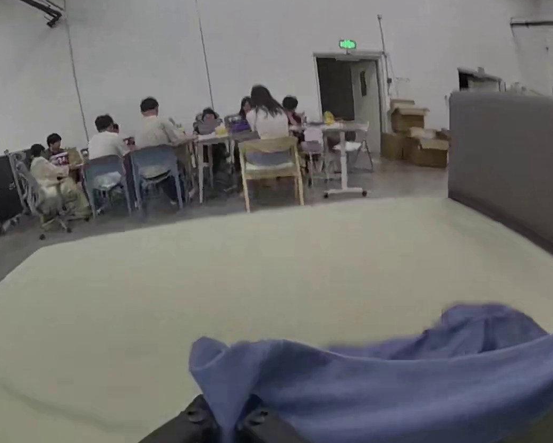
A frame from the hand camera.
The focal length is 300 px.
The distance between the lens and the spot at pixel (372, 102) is 6.4 meters.
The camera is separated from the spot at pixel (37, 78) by 4.5 meters.
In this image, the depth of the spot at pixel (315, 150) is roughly 3.7 meters.
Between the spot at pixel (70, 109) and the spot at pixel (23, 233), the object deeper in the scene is the spot at pixel (70, 109).
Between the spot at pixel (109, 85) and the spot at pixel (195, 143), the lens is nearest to the spot at pixel (195, 143).
